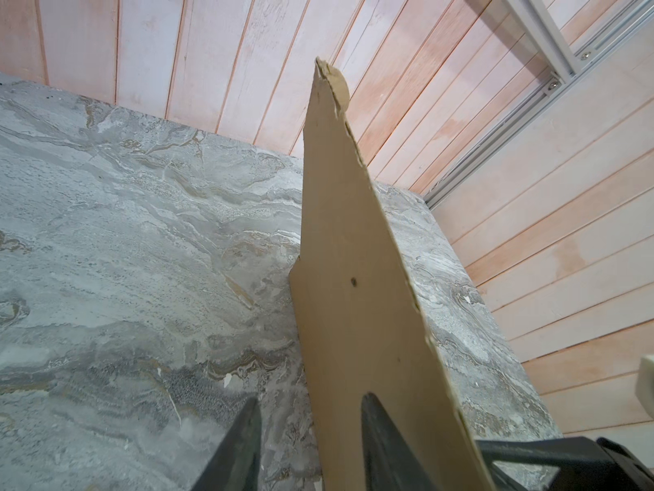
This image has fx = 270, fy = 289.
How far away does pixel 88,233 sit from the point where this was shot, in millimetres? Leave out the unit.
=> 267
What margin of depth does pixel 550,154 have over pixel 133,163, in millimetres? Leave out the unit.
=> 312
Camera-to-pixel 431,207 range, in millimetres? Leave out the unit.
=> 848
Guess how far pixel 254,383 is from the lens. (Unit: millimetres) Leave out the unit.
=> 278
